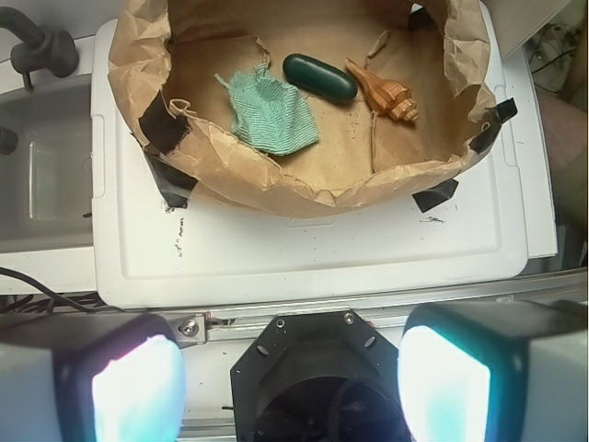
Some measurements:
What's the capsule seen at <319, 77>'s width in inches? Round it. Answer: ~1 inch
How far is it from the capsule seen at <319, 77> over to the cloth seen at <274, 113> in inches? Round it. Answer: ~2 inches
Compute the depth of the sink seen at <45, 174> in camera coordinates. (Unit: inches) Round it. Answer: ~14 inches
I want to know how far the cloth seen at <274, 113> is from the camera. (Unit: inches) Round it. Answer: ~10 inches
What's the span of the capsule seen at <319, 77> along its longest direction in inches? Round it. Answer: ~3 inches
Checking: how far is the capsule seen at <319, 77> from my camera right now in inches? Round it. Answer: ~11 inches
